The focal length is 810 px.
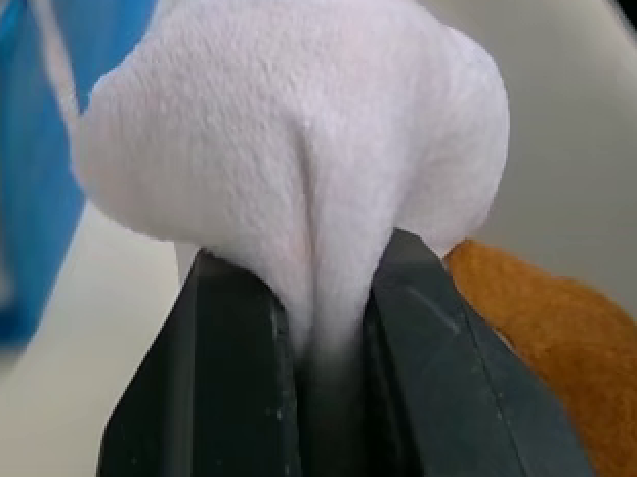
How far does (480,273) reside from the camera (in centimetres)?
11.9

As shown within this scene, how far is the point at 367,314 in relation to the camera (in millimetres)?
73

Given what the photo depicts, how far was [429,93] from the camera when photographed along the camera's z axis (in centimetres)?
8.7

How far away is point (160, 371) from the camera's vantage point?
2.61 inches

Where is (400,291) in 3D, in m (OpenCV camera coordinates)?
(0.007, 0.005, 0.074)

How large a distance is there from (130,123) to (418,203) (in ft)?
0.113

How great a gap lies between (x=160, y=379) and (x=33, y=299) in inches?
5.01

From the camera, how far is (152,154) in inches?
3.11

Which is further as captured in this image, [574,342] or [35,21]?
[35,21]

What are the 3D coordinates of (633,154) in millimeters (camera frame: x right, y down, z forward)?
(95, -26, 255)

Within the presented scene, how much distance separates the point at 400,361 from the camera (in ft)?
0.219

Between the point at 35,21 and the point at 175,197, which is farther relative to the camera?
the point at 35,21

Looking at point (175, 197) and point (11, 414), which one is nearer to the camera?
point (175, 197)

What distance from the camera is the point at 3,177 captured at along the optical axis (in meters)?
0.155

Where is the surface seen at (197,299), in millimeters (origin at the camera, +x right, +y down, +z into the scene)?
(-11, 5, 72)

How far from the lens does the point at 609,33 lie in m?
0.299

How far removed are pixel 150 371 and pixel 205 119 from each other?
0.024 meters

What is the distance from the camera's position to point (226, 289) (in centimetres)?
7.3

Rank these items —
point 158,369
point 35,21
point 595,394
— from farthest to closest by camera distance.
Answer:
point 35,21, point 595,394, point 158,369

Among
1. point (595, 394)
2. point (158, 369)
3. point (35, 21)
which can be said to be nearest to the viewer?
point (158, 369)
